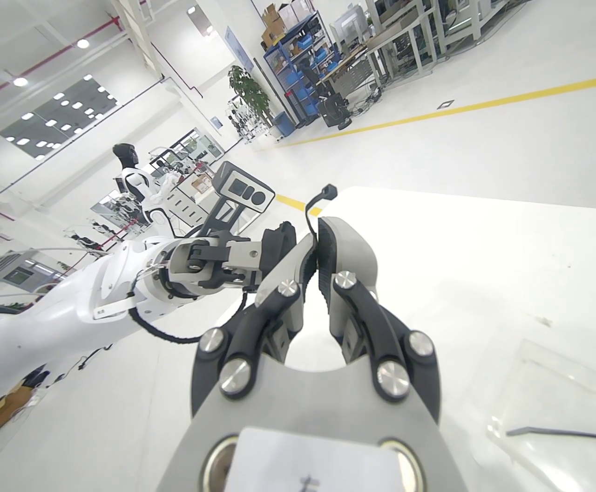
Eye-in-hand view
Report the depth value at pixel column 474, row 378. [m] Just the number.
0.23
Along the viewing direction, how far away is the dark strip seen at column 549, row 432? [m] Just the number.
0.18
In this image, which is closer: pixel column 206, row 89 or pixel column 241, row 40?
pixel column 241, row 40
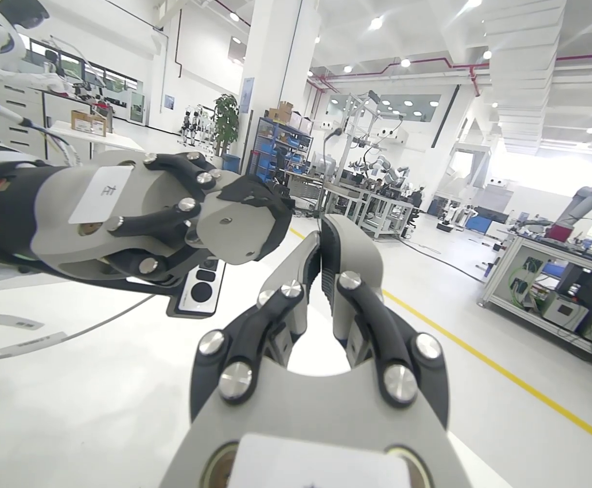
Report the depth value at pixel column 570, row 260. [m] Just the number.
1.96
Along the viewing direction, how far away is pixel column 258, row 270? [m] Just the number.
0.68
In this image, which is closer: pixel column 534, row 463 or pixel column 472, row 75?
pixel column 534, row 463
